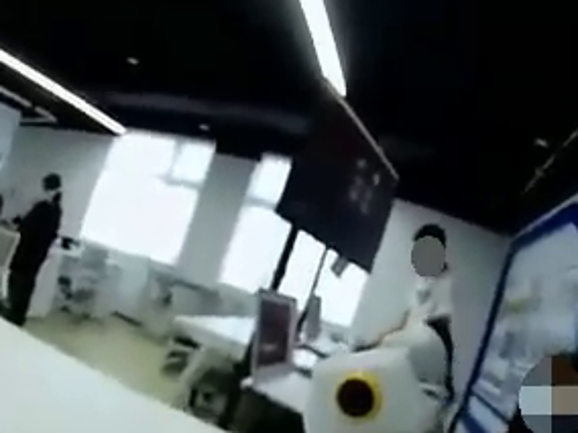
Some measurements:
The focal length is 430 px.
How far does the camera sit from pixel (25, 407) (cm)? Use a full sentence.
From the viewpoint of this photo, pixel (25, 407) is 62 centimeters away.
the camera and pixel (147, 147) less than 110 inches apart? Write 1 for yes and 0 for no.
0
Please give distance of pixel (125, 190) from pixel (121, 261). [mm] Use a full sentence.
The 3D distance between pixel (125, 190) and pixel (121, 261) comes to 933 millimeters.
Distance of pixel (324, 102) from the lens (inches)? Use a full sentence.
In camera coordinates, pixel (324, 102) has a depth of 39 inches.
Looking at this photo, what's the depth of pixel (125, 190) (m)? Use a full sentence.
The distance between the lens and pixel (125, 190) is 5.05 meters.
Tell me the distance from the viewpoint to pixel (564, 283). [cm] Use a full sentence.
Pixel (564, 283) appears at a camera distance of 241 centimeters.
